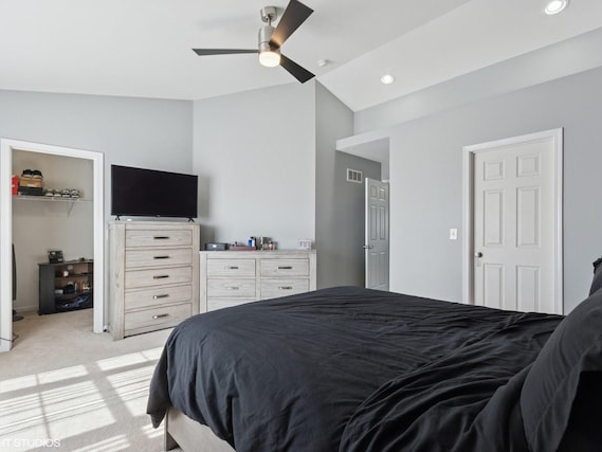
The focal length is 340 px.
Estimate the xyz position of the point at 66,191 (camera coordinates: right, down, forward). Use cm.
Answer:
(-343, -51, 505)

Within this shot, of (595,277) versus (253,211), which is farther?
(253,211)

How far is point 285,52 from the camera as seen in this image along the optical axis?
3688 mm

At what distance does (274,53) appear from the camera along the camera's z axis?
2.58 metres

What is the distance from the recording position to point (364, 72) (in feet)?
14.6

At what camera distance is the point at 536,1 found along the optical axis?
304 cm

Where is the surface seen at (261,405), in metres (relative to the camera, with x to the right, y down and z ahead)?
(-0.12, 0.58, 1.09)

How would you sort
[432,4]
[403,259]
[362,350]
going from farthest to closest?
[403,259] → [432,4] → [362,350]

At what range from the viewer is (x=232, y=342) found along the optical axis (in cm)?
139

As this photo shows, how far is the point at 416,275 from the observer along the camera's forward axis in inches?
152

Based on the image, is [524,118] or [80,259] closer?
[524,118]

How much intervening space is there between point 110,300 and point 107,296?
0.59 feet

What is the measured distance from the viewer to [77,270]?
5236 millimetres

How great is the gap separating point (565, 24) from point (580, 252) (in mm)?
2232

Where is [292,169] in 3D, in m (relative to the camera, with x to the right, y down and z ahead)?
(-0.11, -0.75, 4.55)

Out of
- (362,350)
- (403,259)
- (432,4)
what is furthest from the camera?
(403,259)

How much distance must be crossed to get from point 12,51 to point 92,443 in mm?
3038

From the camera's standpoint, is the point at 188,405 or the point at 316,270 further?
the point at 316,270

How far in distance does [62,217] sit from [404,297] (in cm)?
537

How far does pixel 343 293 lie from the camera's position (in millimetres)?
2275

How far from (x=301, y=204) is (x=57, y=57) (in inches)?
112

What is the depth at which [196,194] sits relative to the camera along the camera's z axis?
455 centimetres

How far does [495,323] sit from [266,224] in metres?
3.33
